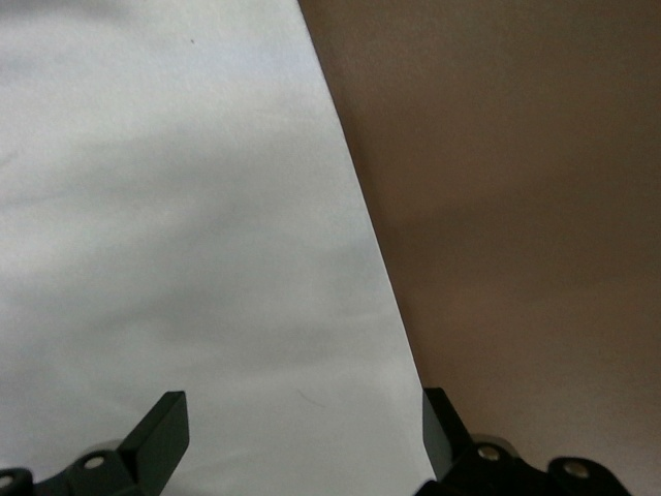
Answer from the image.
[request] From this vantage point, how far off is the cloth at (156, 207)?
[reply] approx. 200mm
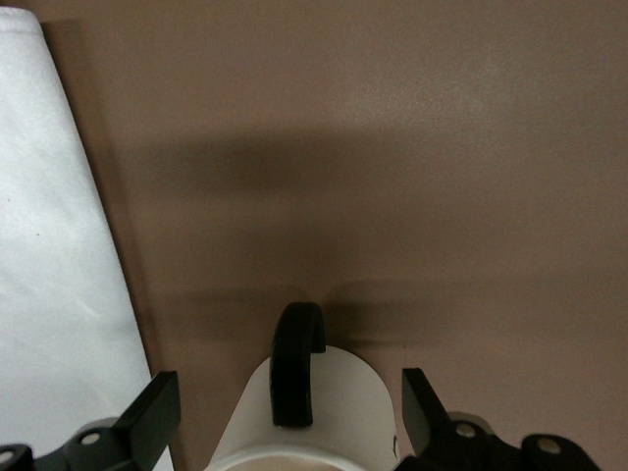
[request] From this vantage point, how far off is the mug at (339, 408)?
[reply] approx. 167mm
